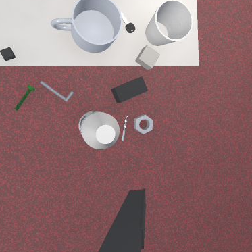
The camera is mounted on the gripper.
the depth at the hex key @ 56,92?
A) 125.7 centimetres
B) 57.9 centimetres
B
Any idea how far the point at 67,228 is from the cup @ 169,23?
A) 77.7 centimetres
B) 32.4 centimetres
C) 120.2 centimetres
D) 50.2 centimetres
D
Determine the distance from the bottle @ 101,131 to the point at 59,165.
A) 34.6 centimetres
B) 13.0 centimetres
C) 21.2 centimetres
C
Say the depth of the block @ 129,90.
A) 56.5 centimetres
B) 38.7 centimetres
A
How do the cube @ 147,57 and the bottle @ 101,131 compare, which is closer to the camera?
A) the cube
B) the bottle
B
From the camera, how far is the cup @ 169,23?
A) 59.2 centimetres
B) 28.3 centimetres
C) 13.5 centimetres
A
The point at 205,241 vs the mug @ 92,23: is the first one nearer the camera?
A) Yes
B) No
B
